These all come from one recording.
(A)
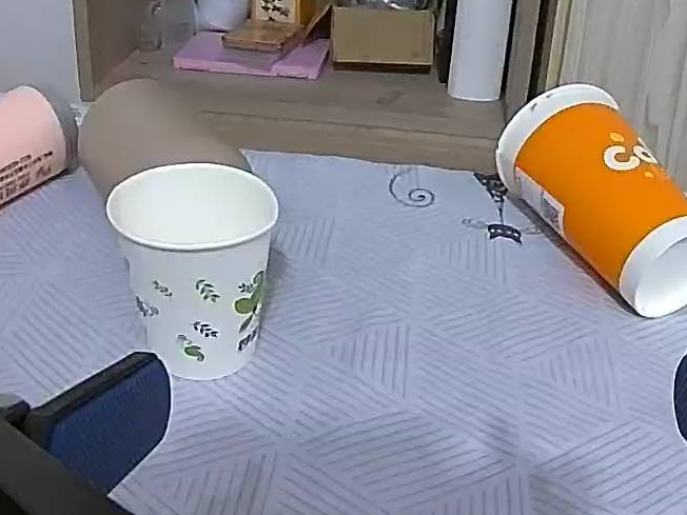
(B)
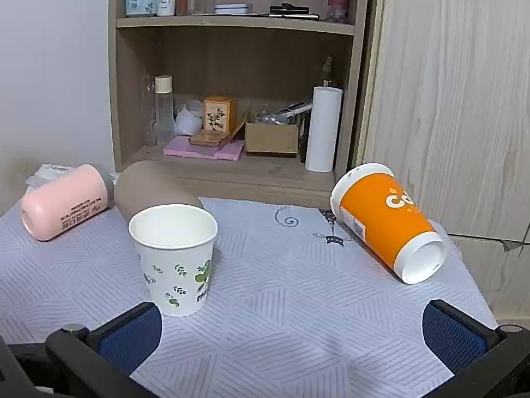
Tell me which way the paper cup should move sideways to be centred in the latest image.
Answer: right
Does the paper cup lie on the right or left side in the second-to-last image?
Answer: left
